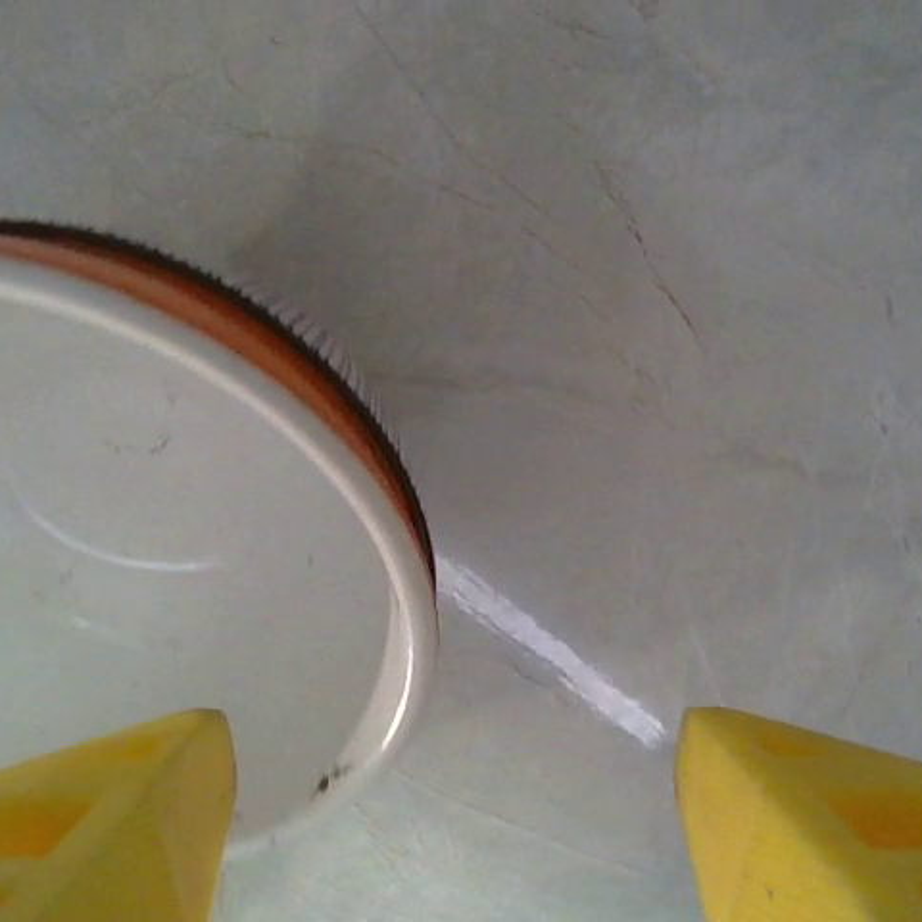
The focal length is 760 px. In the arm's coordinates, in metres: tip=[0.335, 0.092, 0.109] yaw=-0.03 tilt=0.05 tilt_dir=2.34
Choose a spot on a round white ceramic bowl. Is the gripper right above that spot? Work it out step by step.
Round white ceramic bowl: at (114, 538)
Where the gripper would land: (463, 457)
Gap right in the image ≈ -0.072 m
Gap up in the image ≈ -0.006 m
Image right, in the arm's axes = (cos(yaw), sin(yaw)) = (cos(-0.03), sin(-0.03)) = (1.000, -0.030)
Image up, in the arm's axes = (-sin(yaw), cos(yaw)) = (0.030, 1.000)
Move = gap right * image right + gap up * image up = -0.072 * (1.000, -0.030) + (-0.006) * (0.030, 1.000) = (-0.072, -0.004) m
Goal = tip + move = (0.335, 0.092) + (-0.072, -0.004) = (0.263, 0.088) m
Distance to move = sqrt((-0.072)^2 + (-0.004)^2) = 0.072 m
Lined up (within 0.02 m)? 0.072 >= 0.02, so no
